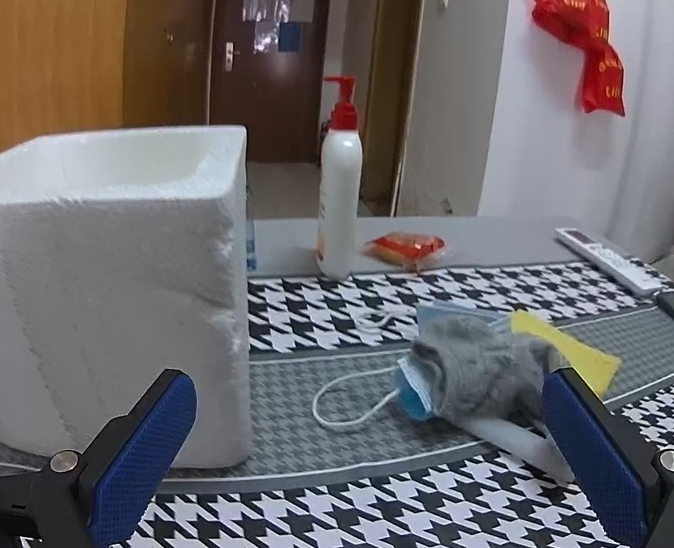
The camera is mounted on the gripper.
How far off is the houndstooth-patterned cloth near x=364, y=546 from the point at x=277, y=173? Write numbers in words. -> three hundred fifty-five centimetres
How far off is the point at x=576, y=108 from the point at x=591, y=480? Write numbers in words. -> one hundred sixty-eight centimetres
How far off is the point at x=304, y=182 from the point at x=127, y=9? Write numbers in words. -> two hundred thirty-four centimetres
